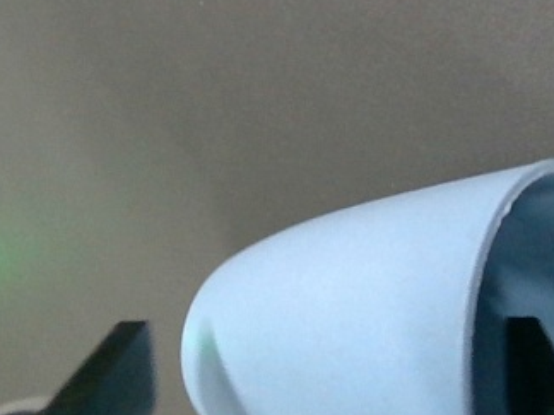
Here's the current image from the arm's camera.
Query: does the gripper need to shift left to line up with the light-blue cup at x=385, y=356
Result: No.
